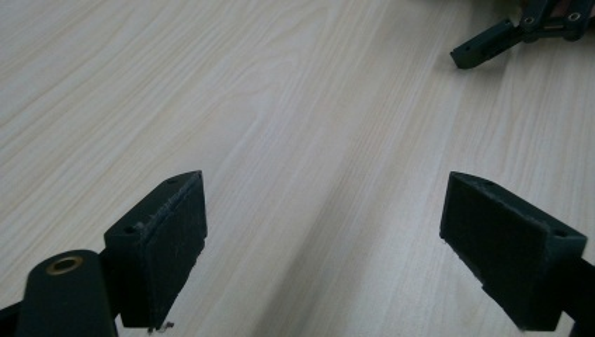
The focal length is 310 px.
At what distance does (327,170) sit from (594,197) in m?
0.17

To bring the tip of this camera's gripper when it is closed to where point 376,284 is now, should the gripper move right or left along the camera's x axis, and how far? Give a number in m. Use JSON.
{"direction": "right", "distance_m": 0.034}

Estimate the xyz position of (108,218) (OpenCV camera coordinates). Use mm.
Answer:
(-109, 29, 174)

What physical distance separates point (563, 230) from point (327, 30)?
0.23 m

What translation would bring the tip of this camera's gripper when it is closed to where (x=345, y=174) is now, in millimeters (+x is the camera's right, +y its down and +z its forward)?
(21, -4, 80)

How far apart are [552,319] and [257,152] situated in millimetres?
161

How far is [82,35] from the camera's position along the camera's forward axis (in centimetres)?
23.7

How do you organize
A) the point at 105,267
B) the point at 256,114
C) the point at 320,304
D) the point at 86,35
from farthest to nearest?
the point at 86,35, the point at 256,114, the point at 320,304, the point at 105,267

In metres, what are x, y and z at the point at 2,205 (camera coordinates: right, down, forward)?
(-0.171, 0.021, 0.175)

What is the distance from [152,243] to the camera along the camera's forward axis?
65 millimetres

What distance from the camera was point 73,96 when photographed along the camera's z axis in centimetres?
21.1

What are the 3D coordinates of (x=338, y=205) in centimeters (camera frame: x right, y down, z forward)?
(2.5, 2.2, 18.5)

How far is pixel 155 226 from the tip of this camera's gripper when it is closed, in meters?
0.06

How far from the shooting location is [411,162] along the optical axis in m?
0.20

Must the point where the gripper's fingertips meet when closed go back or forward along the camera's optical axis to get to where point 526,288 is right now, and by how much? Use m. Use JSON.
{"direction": "back", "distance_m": 0.046}

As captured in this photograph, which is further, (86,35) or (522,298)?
(86,35)

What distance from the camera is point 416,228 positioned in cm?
18.1

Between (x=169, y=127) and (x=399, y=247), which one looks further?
(x=169, y=127)

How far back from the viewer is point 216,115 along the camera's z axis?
20.9 centimetres

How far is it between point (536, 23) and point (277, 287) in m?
0.23

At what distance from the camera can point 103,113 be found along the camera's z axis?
8.11 inches

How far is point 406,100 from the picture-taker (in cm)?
22.3

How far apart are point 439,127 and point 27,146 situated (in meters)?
0.27

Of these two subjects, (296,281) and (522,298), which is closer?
(522,298)

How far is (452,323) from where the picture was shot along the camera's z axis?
159mm

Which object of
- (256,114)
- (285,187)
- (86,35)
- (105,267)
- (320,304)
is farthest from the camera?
(86,35)
